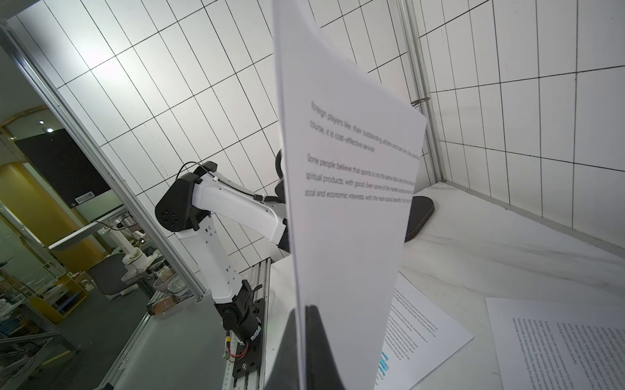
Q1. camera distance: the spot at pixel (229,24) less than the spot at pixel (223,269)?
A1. No.

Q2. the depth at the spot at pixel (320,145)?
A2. It's about 7.8 cm away.

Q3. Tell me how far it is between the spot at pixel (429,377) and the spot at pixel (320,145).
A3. The distance is about 45.6 cm.

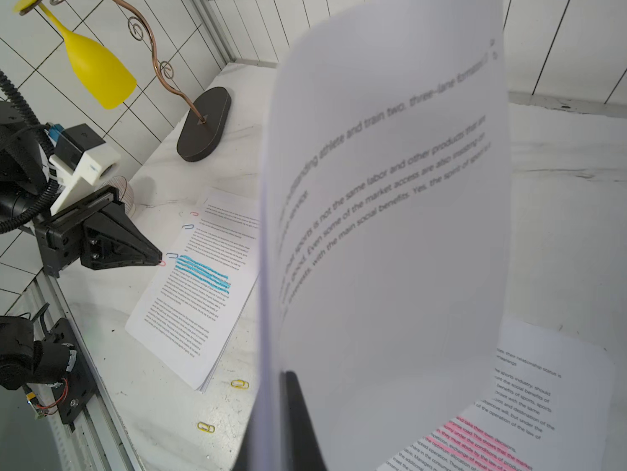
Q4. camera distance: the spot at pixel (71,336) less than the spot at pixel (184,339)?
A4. No.

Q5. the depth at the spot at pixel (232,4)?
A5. It's about 64.6 cm away.

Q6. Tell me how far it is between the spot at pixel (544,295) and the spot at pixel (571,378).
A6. The distance is about 7.6 cm.

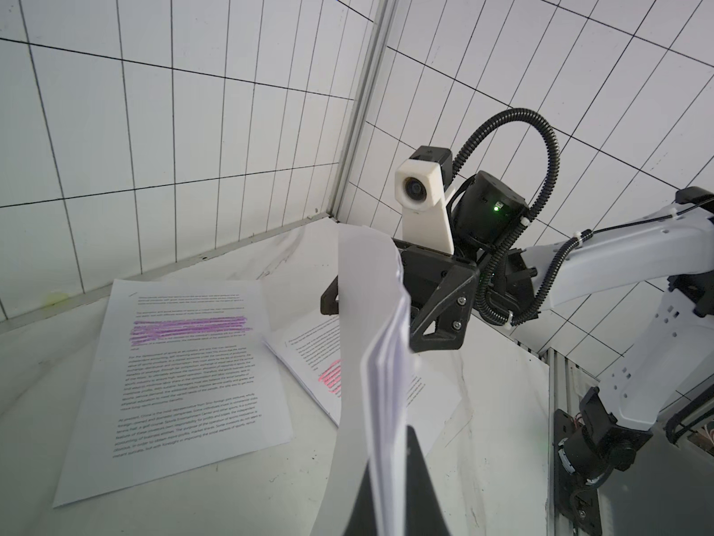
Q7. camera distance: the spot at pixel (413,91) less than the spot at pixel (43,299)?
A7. No.

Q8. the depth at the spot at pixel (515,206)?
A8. It's about 27.7 cm away.

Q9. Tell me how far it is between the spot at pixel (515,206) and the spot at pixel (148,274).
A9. The distance is about 56.6 cm.

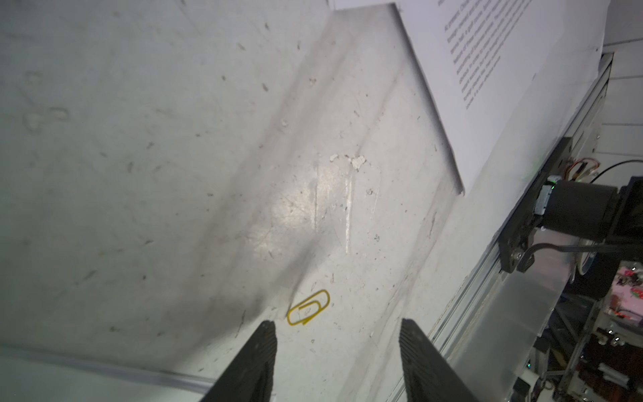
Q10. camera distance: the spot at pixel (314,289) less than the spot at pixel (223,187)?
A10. No.

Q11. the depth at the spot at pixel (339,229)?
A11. It's about 12.2 cm away.

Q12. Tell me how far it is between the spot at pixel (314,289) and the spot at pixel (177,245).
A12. The distance is about 6.9 cm.

